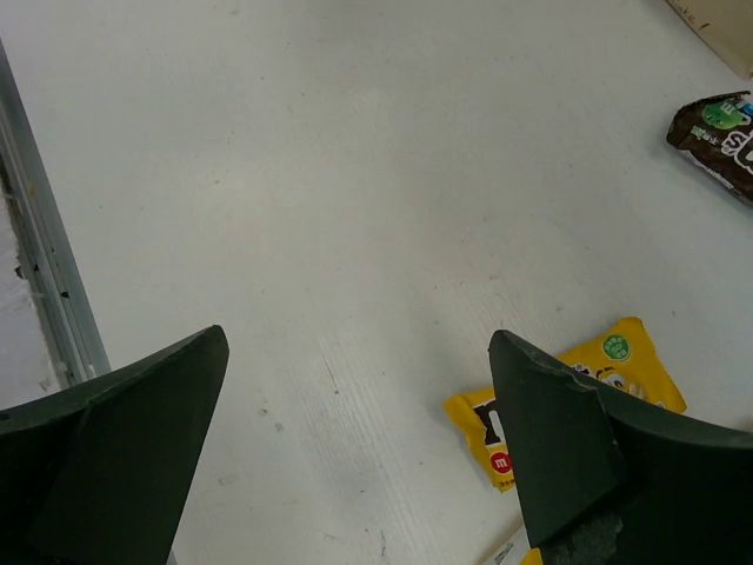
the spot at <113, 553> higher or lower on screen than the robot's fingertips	Lower.
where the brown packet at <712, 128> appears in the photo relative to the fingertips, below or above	Above.
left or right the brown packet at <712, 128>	Right.
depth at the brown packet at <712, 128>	11 in.
